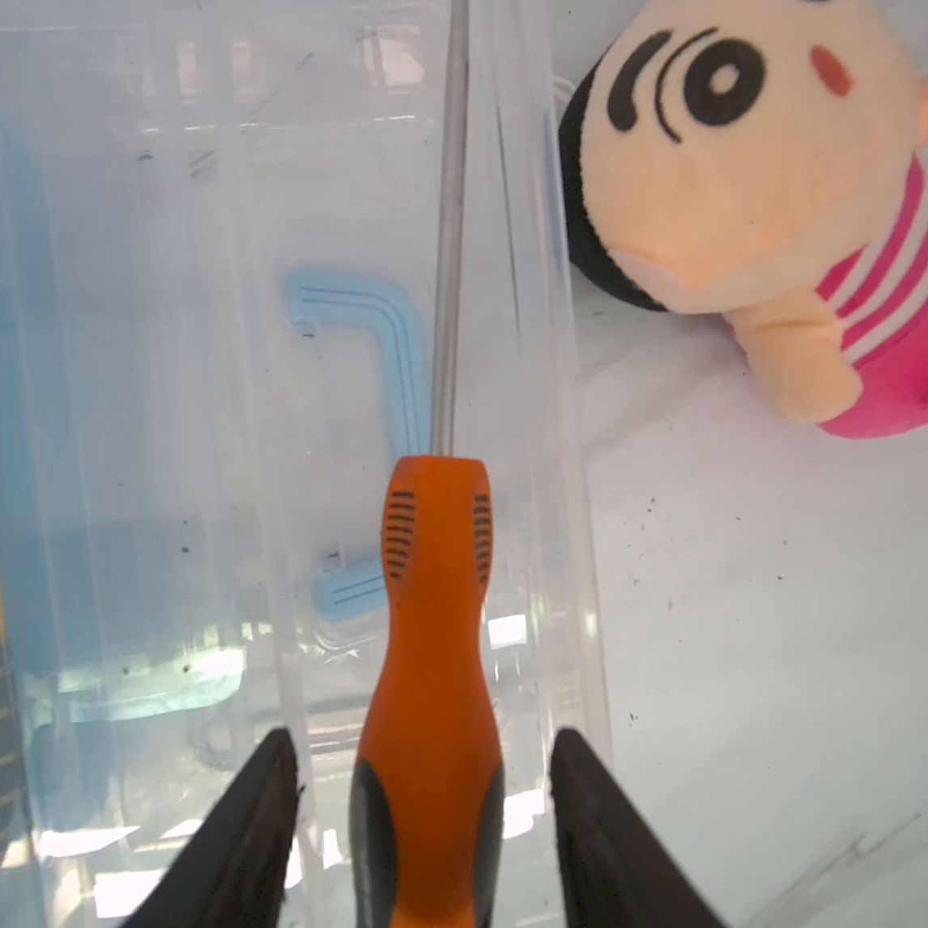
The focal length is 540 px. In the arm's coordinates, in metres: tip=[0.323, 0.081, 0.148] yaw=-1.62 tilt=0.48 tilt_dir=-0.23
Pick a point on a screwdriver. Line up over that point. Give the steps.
Screwdriver: at (426, 797)
Spot straight below the gripper: (411, 756)
Offset right in the picture ≈ 0.002 m
Offset up in the picture ≈ -0.006 m
Picture right, in the arm's axes = (cos(yaw), sin(yaw)) = (cos(-1.62), sin(-1.62)) = (-0.049, -0.999)
Picture up, in the arm's axes = (-sin(yaw), cos(yaw)) = (0.999, -0.049)
Move = offset right × picture right + offset up × picture up = 0.002 × (-0.049, -0.999) + (-0.006) × (0.999, -0.049) = (-0.006, -0.002) m
Target = tip + move = (0.323, 0.081) + (-0.006, -0.002) = (0.317, 0.079) m
Length of the move = √((-0.006)² + (-0.002)²) = 0.006 m
Already lined up (within 0.02 m)? 0.006 < 0.02, so yes
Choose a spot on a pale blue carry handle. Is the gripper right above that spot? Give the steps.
Pale blue carry handle: at (329, 296)
Spot straight below the gripper: (411, 756)
Offset right in the picture ≈ -0.023 m
Offset up in the picture ≈ 0.113 m
Picture right, in the arm's axes = (cos(yaw), sin(yaw)) = (cos(-1.62), sin(-1.62)) = (-0.049, -0.999)
Picture up, in the arm's axes = (-sin(yaw), cos(yaw)) = (0.999, -0.049)
Move = offset right × picture right + offset up × picture up = -0.023 × (-0.049, -0.999) + 0.113 × (0.999, -0.049) = (0.114, 0.017) m
Target = tip + move = (0.323, 0.081) + (0.114, 0.017) = (0.437, 0.098) m
Length of the move = √(0.114² + 0.017²) = 0.115 m
Lined up (within 0.02 m)? 0.115 ≥ 0.02, so no
